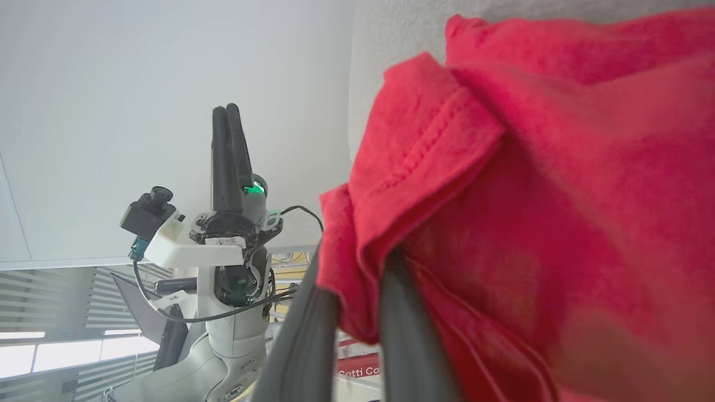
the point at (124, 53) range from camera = 0.52 m
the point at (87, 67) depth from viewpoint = 0.52 m
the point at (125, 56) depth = 0.52 m
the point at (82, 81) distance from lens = 0.53 m
